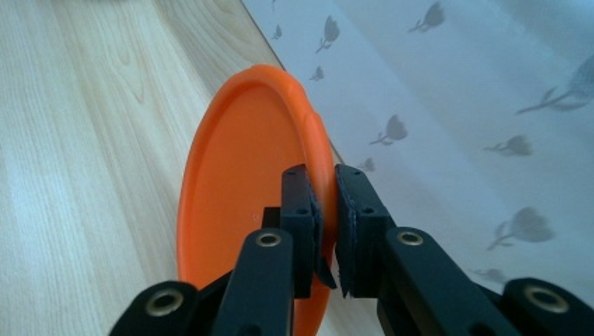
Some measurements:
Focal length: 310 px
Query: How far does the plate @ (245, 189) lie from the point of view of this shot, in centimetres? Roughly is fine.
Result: 18 centimetres
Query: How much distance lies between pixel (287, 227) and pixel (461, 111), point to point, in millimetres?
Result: 135 millimetres
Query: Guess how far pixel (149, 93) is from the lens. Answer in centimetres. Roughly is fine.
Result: 28 centimetres
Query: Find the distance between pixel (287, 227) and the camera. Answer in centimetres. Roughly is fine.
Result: 8 centimetres
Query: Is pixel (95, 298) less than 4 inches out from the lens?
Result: No
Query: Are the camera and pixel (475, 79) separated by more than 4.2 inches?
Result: Yes
